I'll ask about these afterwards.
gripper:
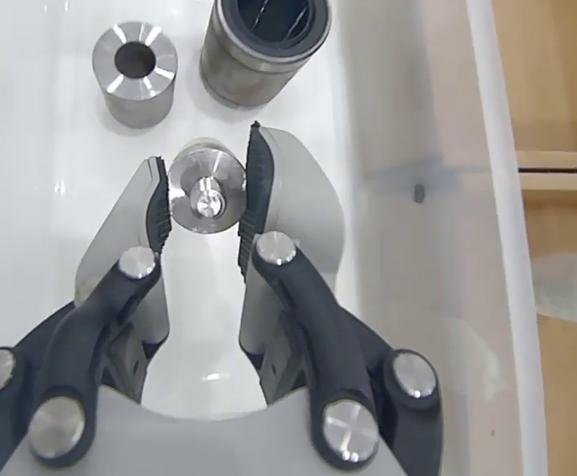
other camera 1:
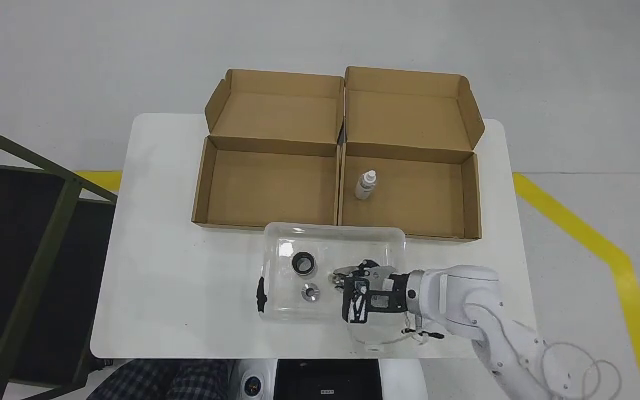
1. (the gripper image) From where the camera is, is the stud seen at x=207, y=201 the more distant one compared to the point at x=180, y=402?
No.
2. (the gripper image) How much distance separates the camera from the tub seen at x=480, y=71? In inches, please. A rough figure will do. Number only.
6
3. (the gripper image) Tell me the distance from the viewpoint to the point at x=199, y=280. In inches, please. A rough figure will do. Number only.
8
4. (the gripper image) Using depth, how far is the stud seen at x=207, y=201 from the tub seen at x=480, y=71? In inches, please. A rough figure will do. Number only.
5
